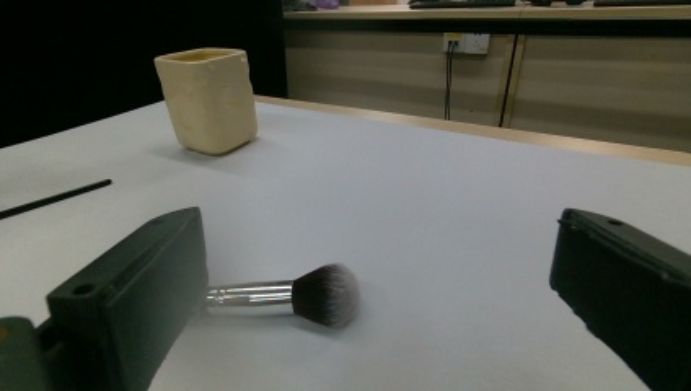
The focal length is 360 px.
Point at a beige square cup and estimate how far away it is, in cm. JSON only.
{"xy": [202, 74], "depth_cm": 37.1}
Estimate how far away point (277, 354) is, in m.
0.190
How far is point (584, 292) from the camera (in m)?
0.079
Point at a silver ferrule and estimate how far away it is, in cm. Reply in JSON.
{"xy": [255, 294], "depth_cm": 20.8}
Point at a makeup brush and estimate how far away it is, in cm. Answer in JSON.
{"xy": [323, 295], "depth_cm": 19.6}
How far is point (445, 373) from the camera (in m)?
0.176
